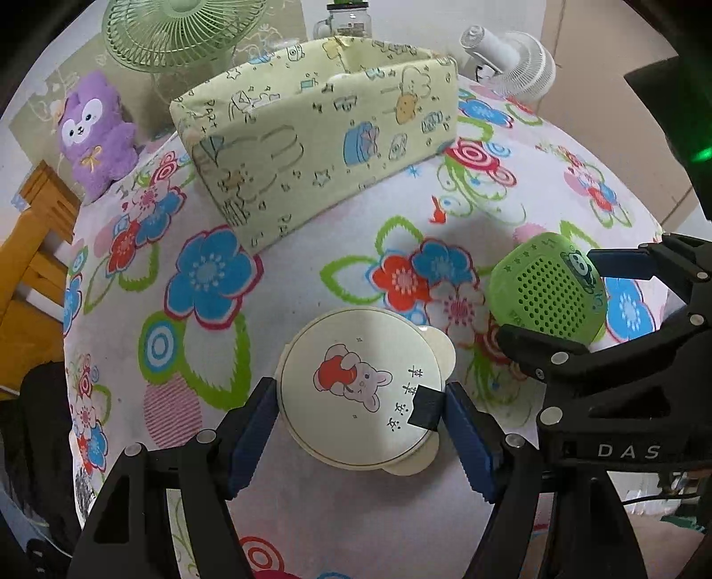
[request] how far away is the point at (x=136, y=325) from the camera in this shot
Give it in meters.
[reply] Approximately 0.169 m.
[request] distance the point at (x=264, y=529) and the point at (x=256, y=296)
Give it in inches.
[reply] That's roughly 5.8 in.
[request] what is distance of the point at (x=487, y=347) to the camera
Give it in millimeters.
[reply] Roughly 150 mm from the viewpoint.
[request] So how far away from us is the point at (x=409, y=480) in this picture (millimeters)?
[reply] Roughly 124 mm.
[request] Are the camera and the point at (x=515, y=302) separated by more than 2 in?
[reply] Yes
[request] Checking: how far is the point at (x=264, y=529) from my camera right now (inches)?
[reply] I'd estimate 4.5 in.
